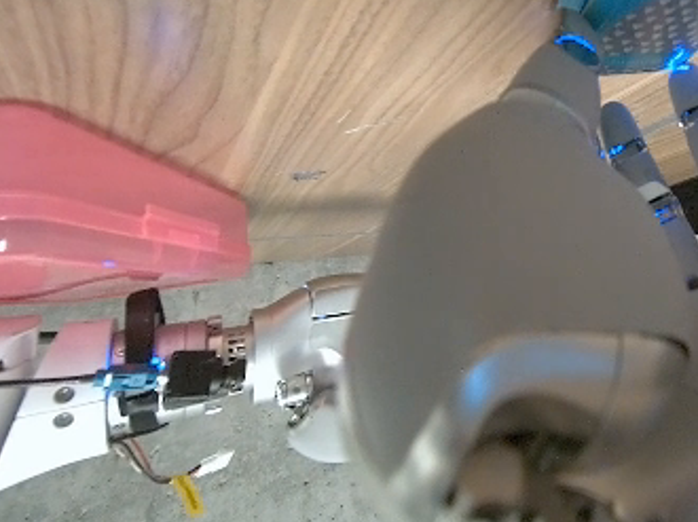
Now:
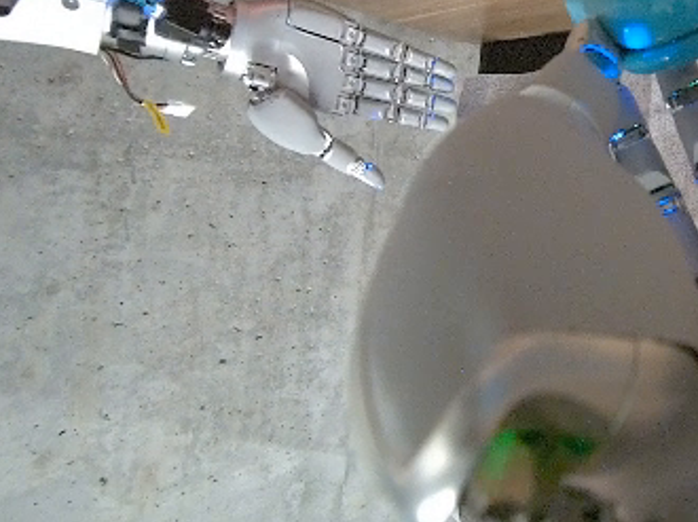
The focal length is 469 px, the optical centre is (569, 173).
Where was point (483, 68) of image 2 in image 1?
hidden
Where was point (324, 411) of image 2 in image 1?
out of view
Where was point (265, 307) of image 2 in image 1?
out of view
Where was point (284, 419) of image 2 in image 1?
out of view
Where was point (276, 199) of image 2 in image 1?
[321, 499]
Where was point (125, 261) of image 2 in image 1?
out of view
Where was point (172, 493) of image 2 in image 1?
out of view
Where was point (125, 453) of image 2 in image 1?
out of view
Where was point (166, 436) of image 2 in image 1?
out of view
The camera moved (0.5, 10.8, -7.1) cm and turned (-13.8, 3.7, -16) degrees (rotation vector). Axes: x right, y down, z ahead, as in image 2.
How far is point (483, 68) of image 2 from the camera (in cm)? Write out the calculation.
Match in image 1: hidden, so can't triangulate
Estimated depth ≈ 102.9 cm
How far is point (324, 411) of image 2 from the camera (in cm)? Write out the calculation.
Match in image 1: out of view, so can't triangulate
Estimated depth ≈ 93.6 cm
